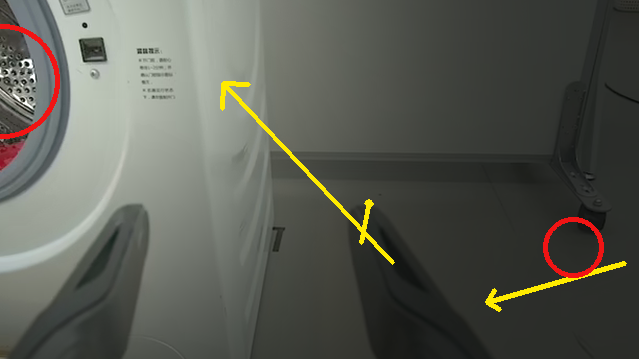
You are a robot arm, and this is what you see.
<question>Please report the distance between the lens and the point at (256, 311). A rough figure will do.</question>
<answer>764 mm</answer>
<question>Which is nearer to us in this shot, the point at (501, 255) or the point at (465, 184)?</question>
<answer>the point at (501, 255)</answer>
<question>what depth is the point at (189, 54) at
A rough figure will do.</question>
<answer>423 mm</answer>
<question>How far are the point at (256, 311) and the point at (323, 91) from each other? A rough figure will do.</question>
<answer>497 mm</answer>
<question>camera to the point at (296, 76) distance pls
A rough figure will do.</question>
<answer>1058 mm</answer>
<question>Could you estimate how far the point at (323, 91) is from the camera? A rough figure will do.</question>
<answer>1072 mm</answer>
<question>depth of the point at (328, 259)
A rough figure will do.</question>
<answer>948 mm</answer>
